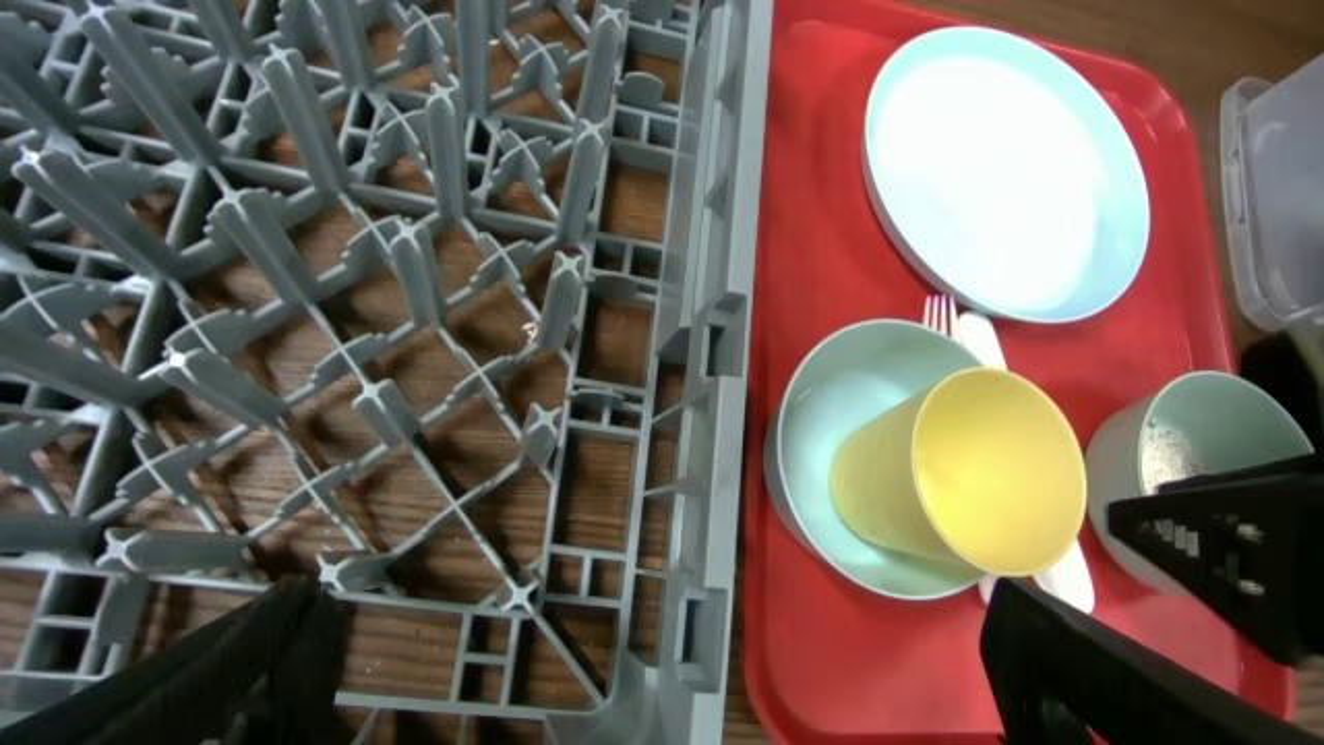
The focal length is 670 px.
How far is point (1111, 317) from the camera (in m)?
0.39
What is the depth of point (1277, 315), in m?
0.42
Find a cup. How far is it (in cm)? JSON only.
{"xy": [958, 472], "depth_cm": 29.0}
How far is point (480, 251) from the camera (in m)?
0.31
